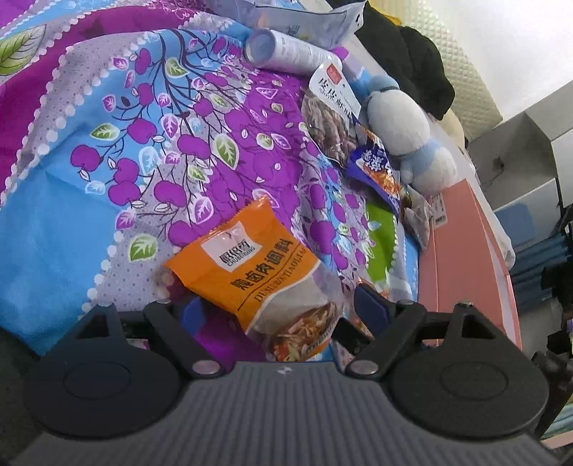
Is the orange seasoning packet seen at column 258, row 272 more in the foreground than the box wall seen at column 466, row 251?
yep

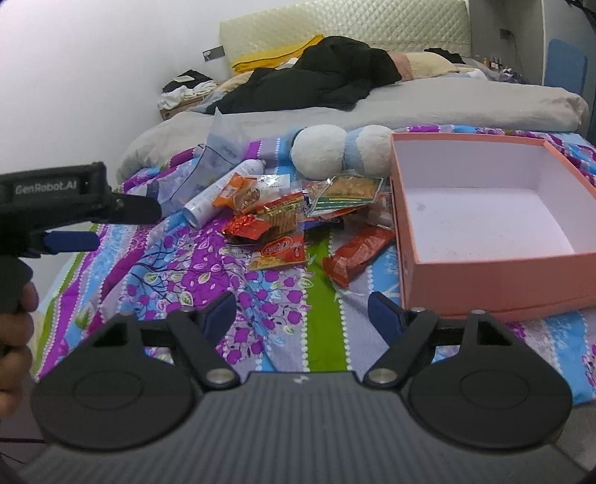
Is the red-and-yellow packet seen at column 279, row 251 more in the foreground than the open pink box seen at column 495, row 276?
nope

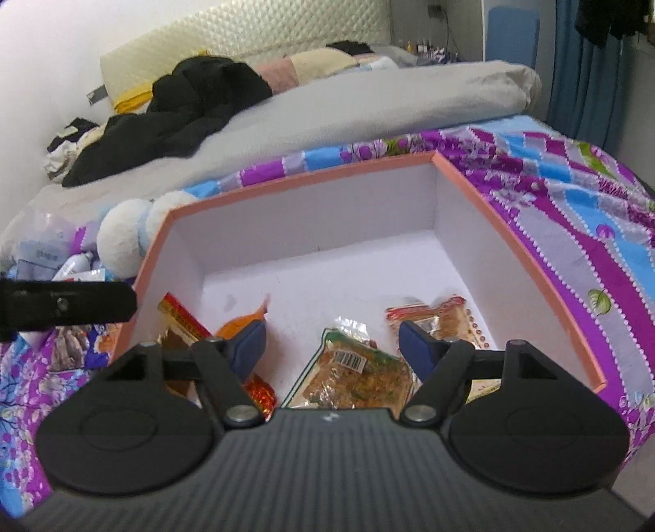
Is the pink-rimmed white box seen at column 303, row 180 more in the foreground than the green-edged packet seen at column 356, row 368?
nope

